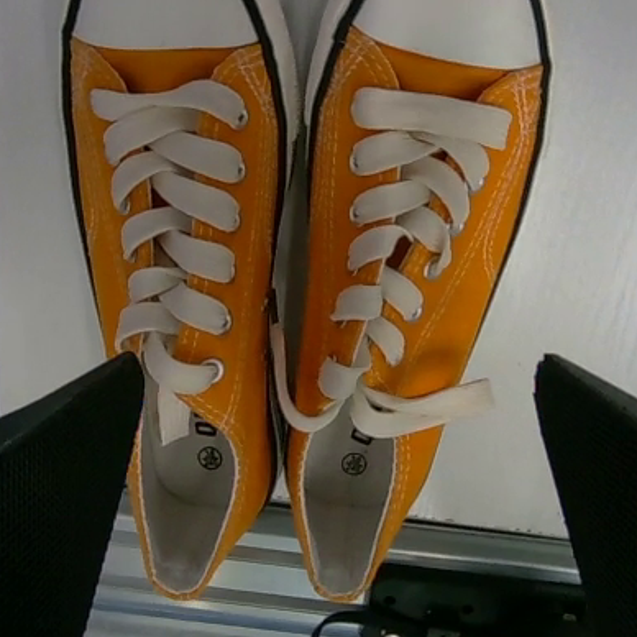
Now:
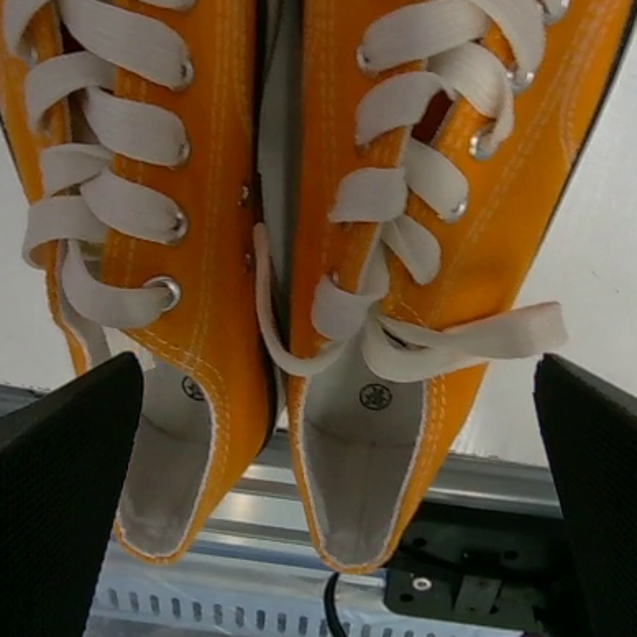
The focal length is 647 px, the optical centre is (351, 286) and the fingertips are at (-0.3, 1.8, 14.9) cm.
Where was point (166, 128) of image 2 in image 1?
[223, 257]
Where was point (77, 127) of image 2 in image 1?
[157, 256]
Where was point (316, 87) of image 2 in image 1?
[320, 232]
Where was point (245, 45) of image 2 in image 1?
[272, 204]
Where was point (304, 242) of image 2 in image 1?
[309, 337]
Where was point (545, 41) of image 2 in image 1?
[470, 205]
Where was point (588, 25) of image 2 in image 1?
[497, 194]
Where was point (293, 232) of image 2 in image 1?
[299, 332]
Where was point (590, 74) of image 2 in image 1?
[501, 224]
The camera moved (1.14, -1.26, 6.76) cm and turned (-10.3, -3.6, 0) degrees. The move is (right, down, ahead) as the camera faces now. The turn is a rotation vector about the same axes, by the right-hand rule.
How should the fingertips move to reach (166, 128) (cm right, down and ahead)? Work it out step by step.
In image 1: (223, 257)
Lens distortion: small
Without the rotation = (223, 257) rotated by (10.3, 3.6, 0) degrees = (262, 139)
Shift in x = 262 - 166 = 96 px
Pixels from centre = 262 - 351 = -89 px
Depth = (focal length * move right - pixels from centre * move ahead) / shift = (647 * 1.14 - (-89) * 6.76) / 96 = (737.58 - (-601.64)) / 96 = 1339.22 / 96 = 14.0 cm
Right of the camera = (x - centre x) * depth / focal length = (166 - 351) * 14.0 / 647 = -4.0 cm
Down from the camera = (y - centre y) * depth / focal length = (128 - 286) * 14.0 / 647 = -3.4 cm
Offset = (right, down, depth) - fingertips = (-4.0, -3.4, 14.0) - (-0.3, 1.8, 14.9) = (-3.7, -5.2, -0.9) cm
Between the fingers? no
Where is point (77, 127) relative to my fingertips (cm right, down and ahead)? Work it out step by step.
In image 1: (157, 256)
Lens distortion: small
Without the rotation = (157, 256) rotated by (10.3, 3.6, 0) degrees = (196, 139)
Shift in x = 196 - 77 = 119 px
Pixels from centre = 196 - 351 = -155 px
Depth = (focal length * move right - pixels from centre * move ahead) / shift = (647 * 1.14 - (-155) * 6.76) / 119 = (737.58 - (-1047.8)) / 119 = 1785.38 / 119 = 15.0 cm
Right of the camera = (x - centre x) * depth / focal length = (77 - 351) * 15.0 / 647 = -6.4 cm
Down from the camera = (y - centre y) * depth / focal length = (127 - 286) * 15.0 / 647 = -3.7 cm
Offset = (right, down, depth) - fingertips = (-6.4, -3.7, 15.0) - (-0.3, 1.8, 14.9) = (-6.1, -5.5, 0.1) cm
Between the fingers? no
